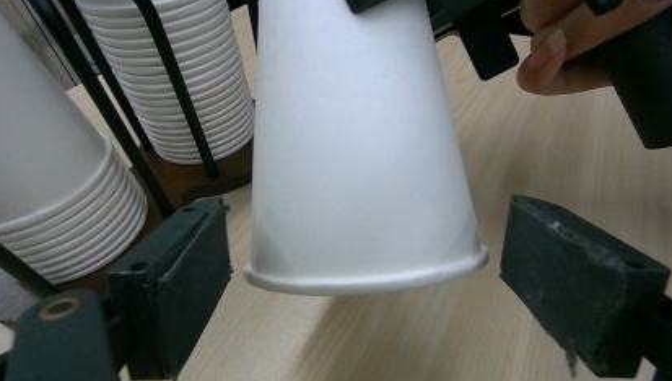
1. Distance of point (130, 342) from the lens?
2.4 in
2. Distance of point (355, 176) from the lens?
3.5 in
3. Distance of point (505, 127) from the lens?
10.5 in
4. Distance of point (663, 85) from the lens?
5.0 in
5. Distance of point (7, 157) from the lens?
5.3 in
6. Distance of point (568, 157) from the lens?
9.4 in
